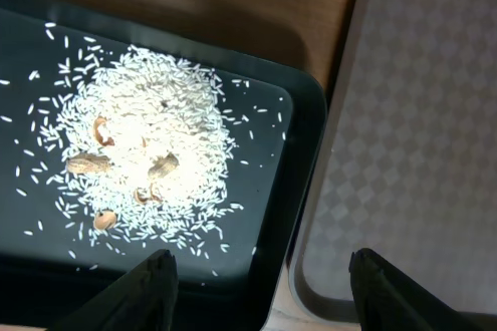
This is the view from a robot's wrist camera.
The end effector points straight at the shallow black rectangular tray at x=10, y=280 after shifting 16.7 centimeters left and 10.0 centimeters down.
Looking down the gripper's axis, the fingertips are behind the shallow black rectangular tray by 8.4 centimeters.
